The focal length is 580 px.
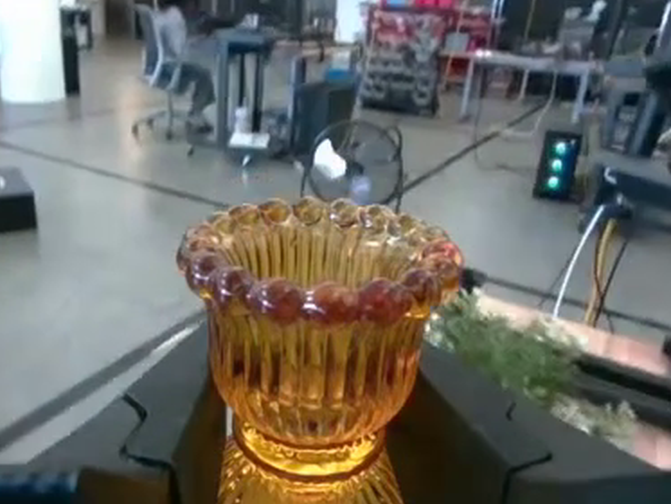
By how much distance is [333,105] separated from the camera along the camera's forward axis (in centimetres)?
426.8

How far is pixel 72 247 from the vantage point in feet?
8.937

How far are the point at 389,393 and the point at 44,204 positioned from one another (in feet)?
11.663

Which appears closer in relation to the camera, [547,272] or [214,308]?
[214,308]

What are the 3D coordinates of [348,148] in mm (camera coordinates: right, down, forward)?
(61, -621, 3547)

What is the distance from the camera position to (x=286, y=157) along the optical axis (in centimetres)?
438.5

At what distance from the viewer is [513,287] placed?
113.58 inches

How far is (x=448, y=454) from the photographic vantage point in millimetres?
76

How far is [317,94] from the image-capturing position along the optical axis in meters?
4.208

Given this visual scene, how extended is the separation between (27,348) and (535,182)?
375.3 cm

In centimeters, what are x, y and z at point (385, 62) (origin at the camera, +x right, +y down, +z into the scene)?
(44.6, -177.0, 553.9)

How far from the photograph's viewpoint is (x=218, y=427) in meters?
0.085

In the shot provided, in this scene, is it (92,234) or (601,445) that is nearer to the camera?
(601,445)

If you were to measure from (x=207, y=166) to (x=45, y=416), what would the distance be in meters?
2.682

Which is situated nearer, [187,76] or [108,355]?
[108,355]

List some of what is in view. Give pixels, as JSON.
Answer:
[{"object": "amber glass candle holder", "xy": [319, 350]}]

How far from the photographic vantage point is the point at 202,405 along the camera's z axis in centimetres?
7.4
